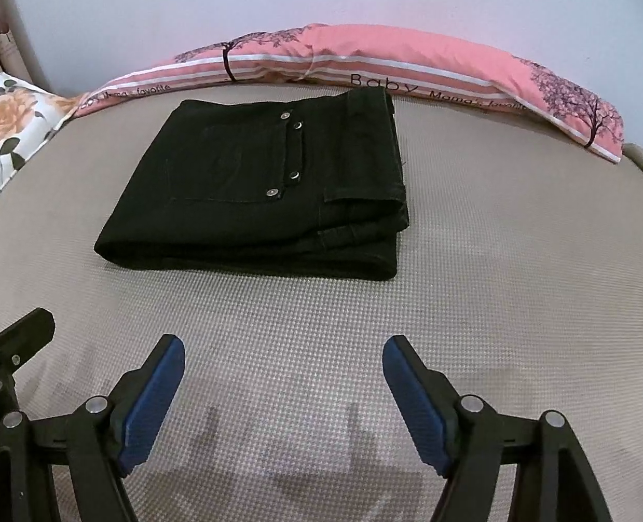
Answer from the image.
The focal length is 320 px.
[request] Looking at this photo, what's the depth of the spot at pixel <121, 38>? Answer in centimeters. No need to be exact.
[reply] 51
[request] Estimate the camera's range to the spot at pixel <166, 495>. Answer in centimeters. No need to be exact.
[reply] 14
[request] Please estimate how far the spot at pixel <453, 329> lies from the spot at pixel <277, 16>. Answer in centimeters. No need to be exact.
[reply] 58
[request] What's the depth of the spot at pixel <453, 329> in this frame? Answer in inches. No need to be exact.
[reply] 8
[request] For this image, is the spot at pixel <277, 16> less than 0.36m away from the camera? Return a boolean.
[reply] false
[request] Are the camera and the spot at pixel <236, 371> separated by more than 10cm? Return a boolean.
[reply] true
